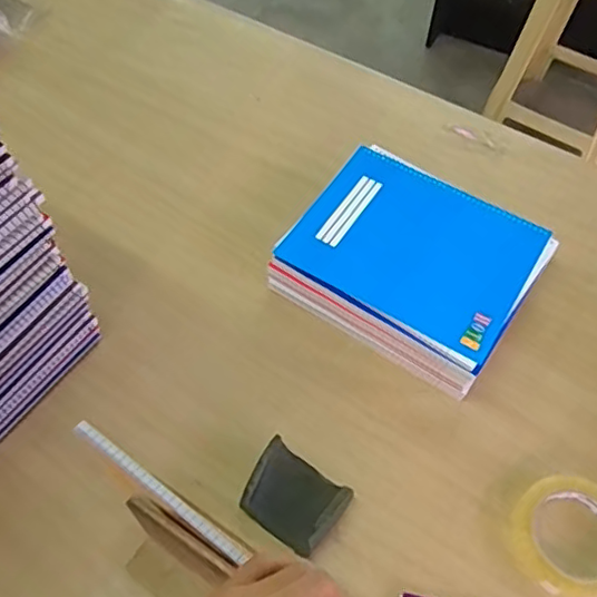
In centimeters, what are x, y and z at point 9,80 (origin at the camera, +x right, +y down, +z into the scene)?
(-43.5, -32.8, 94.9)

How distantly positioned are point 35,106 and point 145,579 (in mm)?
670

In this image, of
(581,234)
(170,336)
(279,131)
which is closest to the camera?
(170,336)

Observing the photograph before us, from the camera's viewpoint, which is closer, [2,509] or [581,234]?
[2,509]

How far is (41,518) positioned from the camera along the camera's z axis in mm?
598

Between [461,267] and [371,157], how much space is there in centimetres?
18.6

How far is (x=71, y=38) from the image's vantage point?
99.7 centimetres

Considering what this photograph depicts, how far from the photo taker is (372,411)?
65.8 centimetres

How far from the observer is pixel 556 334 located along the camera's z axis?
717 mm

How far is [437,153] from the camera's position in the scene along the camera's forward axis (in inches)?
35.53

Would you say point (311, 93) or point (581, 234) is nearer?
point (581, 234)

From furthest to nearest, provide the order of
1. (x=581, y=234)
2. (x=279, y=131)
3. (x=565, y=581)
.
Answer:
(x=279, y=131)
(x=581, y=234)
(x=565, y=581)

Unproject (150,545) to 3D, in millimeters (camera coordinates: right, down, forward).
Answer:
(-135, 225, 574)

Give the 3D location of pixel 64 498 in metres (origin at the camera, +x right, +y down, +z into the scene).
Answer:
(-0.227, 0.193, 0.610)

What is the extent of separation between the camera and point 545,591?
0.56 metres

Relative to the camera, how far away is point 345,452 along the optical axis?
0.63 metres

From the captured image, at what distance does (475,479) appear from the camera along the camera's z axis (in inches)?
24.46

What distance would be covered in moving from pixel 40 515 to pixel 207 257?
34.2 cm

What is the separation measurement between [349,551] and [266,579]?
256mm

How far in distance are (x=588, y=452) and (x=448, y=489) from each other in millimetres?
154

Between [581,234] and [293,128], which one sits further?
[293,128]

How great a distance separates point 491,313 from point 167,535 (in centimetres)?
38.8

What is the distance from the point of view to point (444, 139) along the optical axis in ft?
2.99
